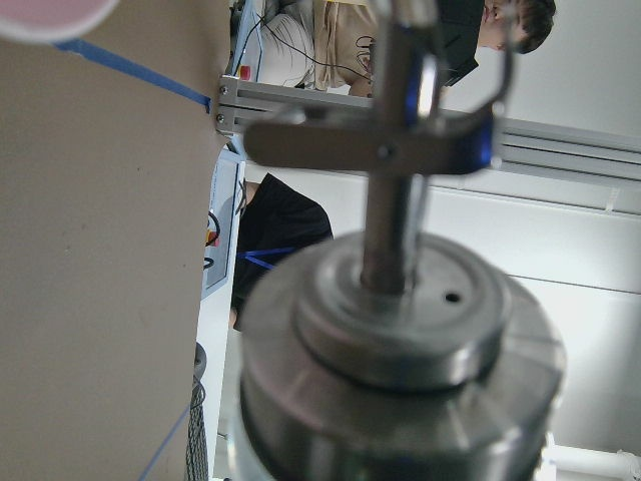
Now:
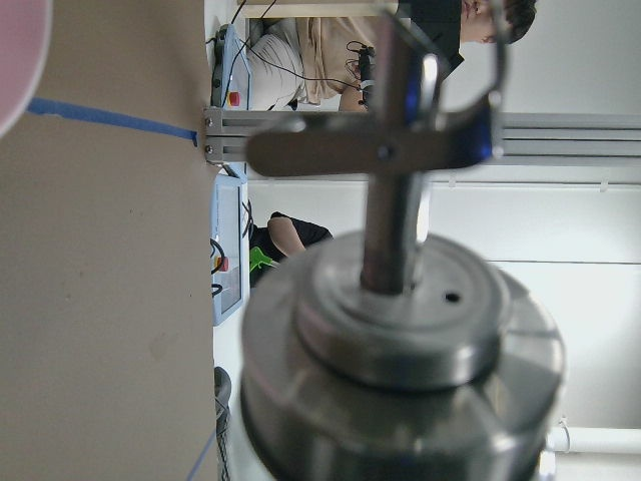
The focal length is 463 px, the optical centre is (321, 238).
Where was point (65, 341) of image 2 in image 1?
[60, 294]
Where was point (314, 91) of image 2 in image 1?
[322, 78]
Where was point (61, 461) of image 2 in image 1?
[41, 418]
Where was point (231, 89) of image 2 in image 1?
[243, 63]
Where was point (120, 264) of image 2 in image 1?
[122, 222]
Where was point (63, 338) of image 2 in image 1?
[58, 290]
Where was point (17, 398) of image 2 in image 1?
[6, 347]
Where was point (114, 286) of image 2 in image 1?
[114, 244]
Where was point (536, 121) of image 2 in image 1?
[553, 133]
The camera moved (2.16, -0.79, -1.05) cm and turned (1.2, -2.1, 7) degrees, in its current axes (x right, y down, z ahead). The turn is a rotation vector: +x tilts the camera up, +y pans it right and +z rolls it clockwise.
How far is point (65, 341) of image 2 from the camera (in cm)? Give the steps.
Match in image 1: (60, 294)
Lens distortion: small
Without the rotation = (60, 294) rotated by (-1.2, 2.1, -7) degrees = (90, 333)
Shift in x = 90 - 65 = 25 px
Pixels from centre = 90 - 321 = -231 px
Depth = (focal length * move right - pixels from centre * move ahead) / shift = (463 * 2.16 - (-231) * (-1.05)) / 25 = (1000.08 - 242.55) / 25 = 757.53 / 25 = 30.3 cm
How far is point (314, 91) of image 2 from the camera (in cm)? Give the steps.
Match in image 1: (322, 78)
Lens distortion: small
Without the rotation = (322, 78) rotated by (-1.2, 2.1, -7) degrees = (320, 89)
Shift in x = 320 - 314 = 6 px, too small to triangulate
Depth by eye ≈ 165.9 cm
